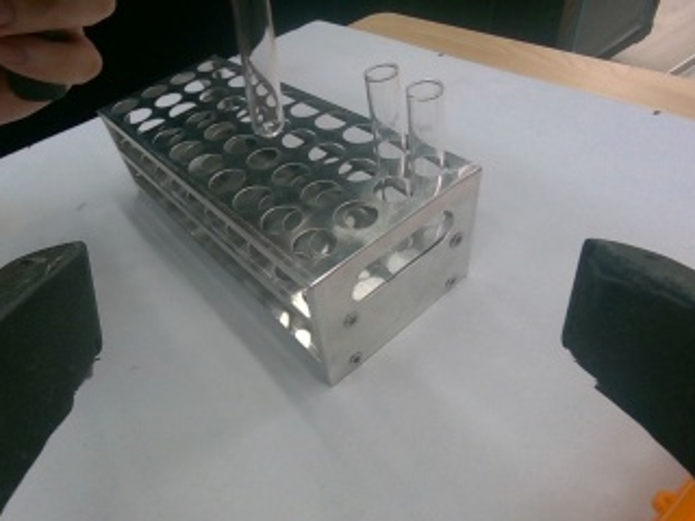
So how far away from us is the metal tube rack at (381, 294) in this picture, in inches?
around 8.4 inches
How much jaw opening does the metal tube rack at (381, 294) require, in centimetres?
around 11.7 centimetres
